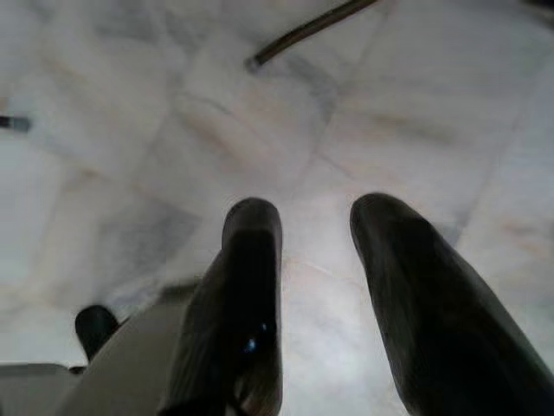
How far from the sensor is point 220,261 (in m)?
0.073

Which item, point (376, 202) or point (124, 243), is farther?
point (124, 243)

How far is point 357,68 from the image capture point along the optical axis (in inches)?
26.15

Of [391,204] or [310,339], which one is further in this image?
[310,339]

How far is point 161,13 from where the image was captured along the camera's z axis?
25.92 inches

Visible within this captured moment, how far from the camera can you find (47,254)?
0.607 meters

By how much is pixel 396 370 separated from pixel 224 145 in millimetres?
597

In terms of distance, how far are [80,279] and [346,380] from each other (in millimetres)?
510

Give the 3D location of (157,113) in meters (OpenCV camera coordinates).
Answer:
(-0.219, -0.166, 0.638)

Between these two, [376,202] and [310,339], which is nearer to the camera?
[376,202]

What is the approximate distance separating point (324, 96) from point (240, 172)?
211 mm

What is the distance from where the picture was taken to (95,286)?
2.005 feet

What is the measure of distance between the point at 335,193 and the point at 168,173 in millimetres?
306

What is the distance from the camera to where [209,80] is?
648 mm

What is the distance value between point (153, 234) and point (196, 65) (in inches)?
12.64

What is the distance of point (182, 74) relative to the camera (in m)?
0.647

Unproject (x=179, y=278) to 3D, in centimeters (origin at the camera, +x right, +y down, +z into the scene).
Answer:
(-17.6, 13.4, 63.0)

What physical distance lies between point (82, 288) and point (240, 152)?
36.4 centimetres

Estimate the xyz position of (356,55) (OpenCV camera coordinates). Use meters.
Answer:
(0.151, -0.284, 0.667)

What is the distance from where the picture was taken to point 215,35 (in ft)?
2.152

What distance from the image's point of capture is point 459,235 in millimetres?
675
